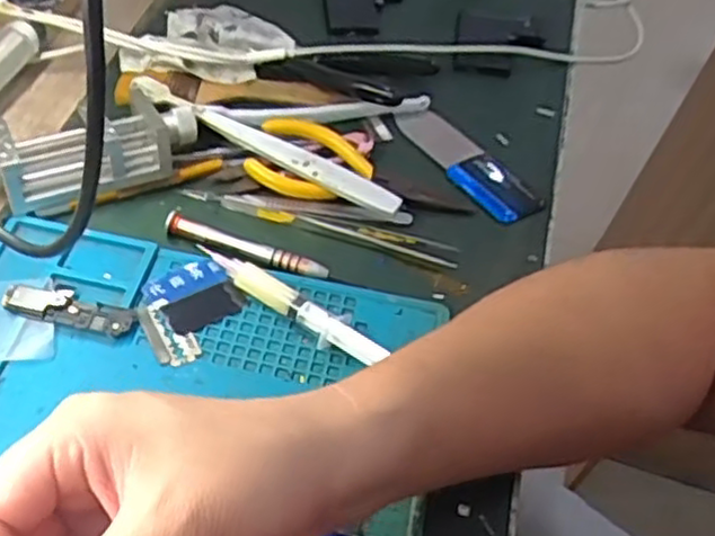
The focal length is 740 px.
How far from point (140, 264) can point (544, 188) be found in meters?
0.239

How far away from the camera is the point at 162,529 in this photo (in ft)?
0.602

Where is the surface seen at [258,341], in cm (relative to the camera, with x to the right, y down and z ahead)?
(-5.0, 3.7, 37.3)

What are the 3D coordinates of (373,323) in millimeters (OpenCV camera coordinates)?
(6, 30, 393)

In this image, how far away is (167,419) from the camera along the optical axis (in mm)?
211

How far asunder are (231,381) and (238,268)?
0.218 feet

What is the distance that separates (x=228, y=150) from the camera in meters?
0.468

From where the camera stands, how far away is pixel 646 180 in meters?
1.284

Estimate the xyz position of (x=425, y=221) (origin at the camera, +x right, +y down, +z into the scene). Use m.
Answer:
(0.034, -0.022, 0.449)

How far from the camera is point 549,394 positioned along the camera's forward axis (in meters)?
0.306

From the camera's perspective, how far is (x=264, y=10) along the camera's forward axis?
0.591 metres

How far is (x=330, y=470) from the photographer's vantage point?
216 millimetres

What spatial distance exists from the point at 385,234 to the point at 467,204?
0.189 feet

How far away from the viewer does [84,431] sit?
0.670ft

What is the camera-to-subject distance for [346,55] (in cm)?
54.5
